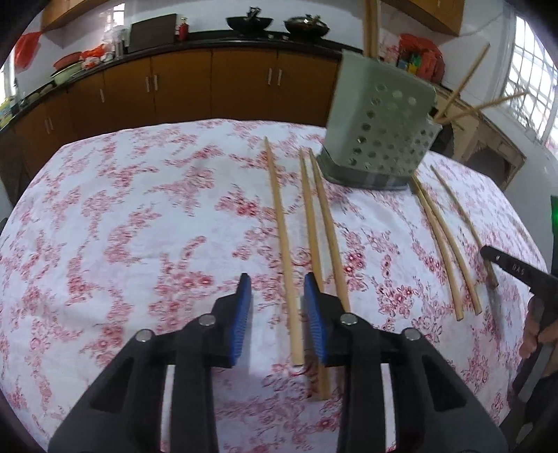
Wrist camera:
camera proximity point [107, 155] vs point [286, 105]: point [107, 155]
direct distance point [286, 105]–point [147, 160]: 1.216 m
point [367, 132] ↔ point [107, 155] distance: 0.333 m
